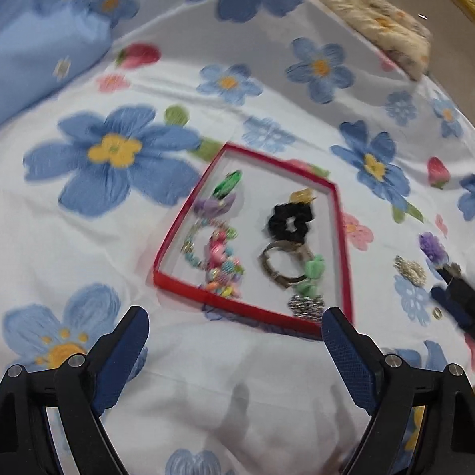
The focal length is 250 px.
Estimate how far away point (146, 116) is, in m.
0.392
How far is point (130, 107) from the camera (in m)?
0.392
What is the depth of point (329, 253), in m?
0.334
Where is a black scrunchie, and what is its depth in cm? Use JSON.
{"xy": [301, 212], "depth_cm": 33.6}
